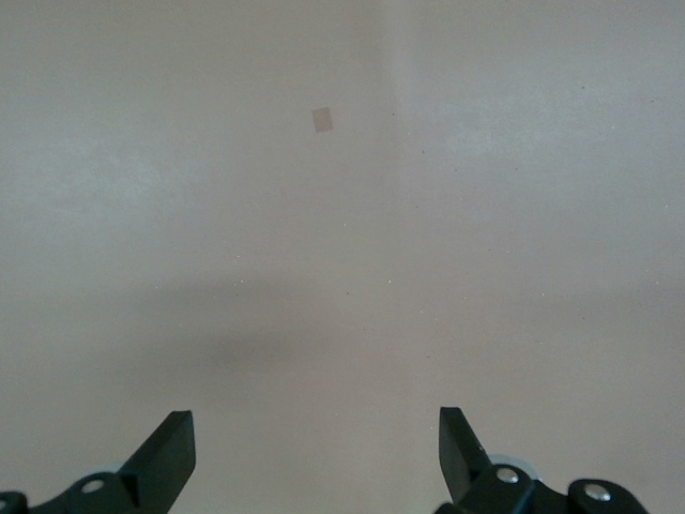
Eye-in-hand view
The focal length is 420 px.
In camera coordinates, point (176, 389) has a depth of 63.1 cm.
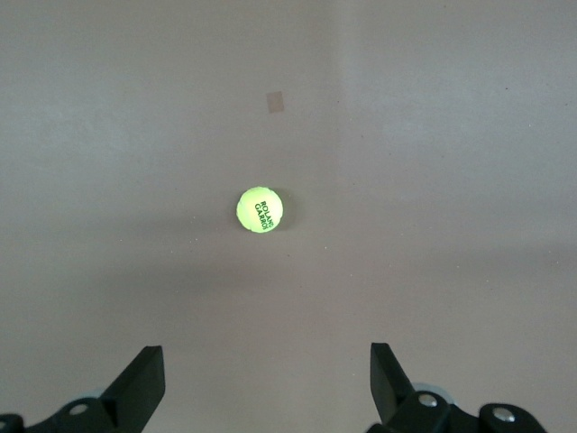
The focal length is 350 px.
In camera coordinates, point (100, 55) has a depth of 52.7 cm.
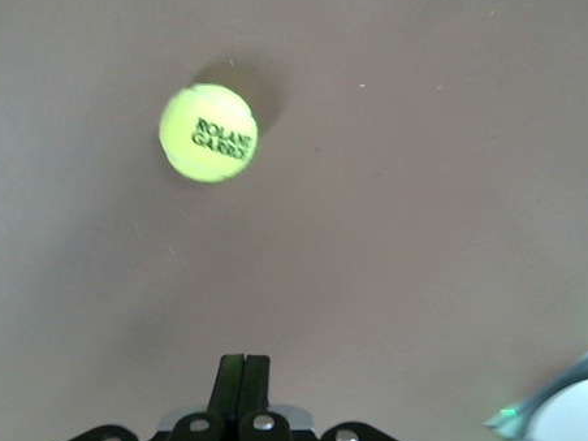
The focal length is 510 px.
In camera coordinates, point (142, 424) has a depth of 53.5 cm.
